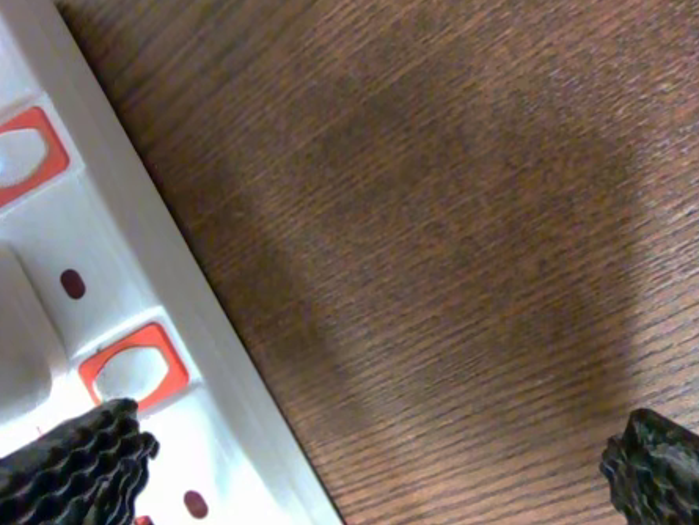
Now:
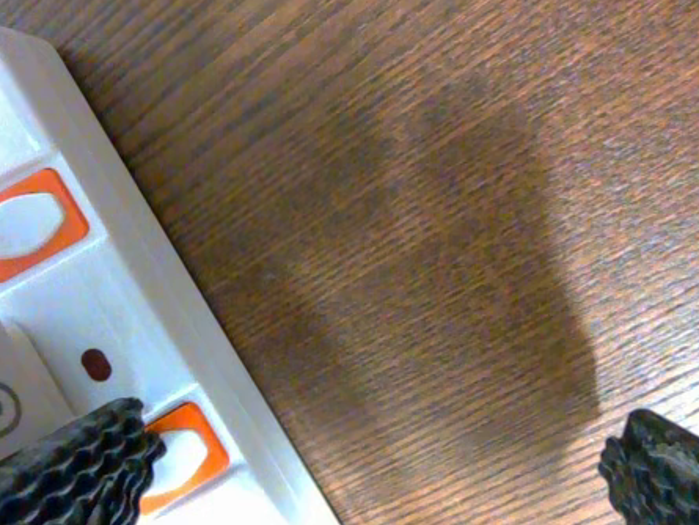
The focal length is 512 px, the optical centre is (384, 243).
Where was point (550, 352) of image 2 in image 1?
[499, 291]
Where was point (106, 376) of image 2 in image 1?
[80, 294]
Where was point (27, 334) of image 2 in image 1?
[16, 254]
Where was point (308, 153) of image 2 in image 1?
[271, 94]
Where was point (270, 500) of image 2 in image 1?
[225, 419]
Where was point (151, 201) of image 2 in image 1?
[136, 143]
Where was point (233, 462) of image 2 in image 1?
[192, 380]
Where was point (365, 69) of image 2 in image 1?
[321, 10]
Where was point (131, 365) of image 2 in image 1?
[103, 287]
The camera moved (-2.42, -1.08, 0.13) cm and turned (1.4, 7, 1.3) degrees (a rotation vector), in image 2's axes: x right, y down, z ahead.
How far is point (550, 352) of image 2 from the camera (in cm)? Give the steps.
In image 1: (499, 291)
Lens distortion: small
Without the rotation = (499, 291) rotated by (-1.4, -7, -1.3) degrees = (436, 301)
Disparity in x = 436 − 550 = -114 px
Pixels from centre = 436 − 384 = 52 px
Depth = (focal length × move right − pixels from centre × move ahead) ÷ disparity = (512 × (-2.42) − 52 × 0.13) ÷ (-114) = (-1239.04 − 6.76) ÷ (-114) = -1245.8 ÷ (-114) = 10.9 cm
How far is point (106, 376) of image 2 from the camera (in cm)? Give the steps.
In image 1: (80, 294)
Lens distortion: small
Without the rotation = (80, 294) rotated by (-1.4, -7, -1.3) degrees = (-11, 320)
Disparity in x = -11 − 106 = -117 px
Pixels from centre = -11 − 384 = -395 px
Depth = (focal length × move right − pixels from centre × move ahead) ÷ disparity = (512 × (-2.42) − (-395) × 0.13) ÷ (-117) = (-1239.04 − (-51.35)) ÷ (-117) = -1187.69 ÷ (-117) = 10.2 cm
